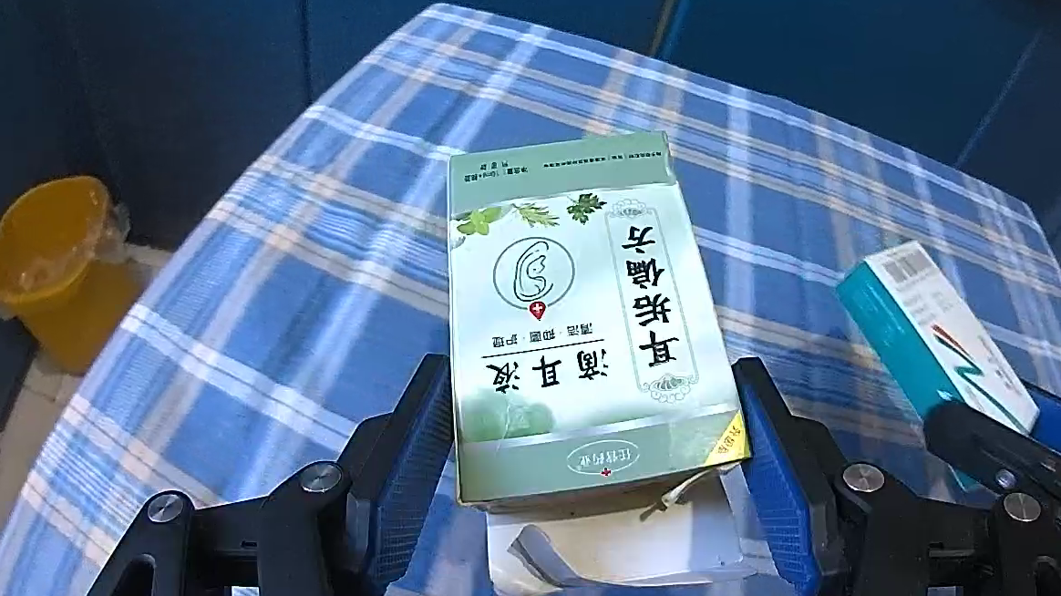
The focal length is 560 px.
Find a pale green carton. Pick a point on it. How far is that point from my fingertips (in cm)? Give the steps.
Where the fingertips would meet: at (597, 366), depth: about 13.1 cm
Pale green carton: at (592, 376), depth: about 10.6 cm
Forward = object depth - fingertip depth = 10.6 - 13.1 = -2.5 cm
Right of the fingertips: about -0.1 cm
Down from the fingertips: about -0.4 cm
Straight-line distance = sqrt(forward^2 + right^2 + down^2) = sqrt((-2.5)^2 + (-0.1)^2 + (-0.4)^2) = 2.5 cm
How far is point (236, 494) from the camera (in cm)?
13.9
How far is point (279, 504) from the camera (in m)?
0.07
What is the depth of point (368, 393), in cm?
18.1
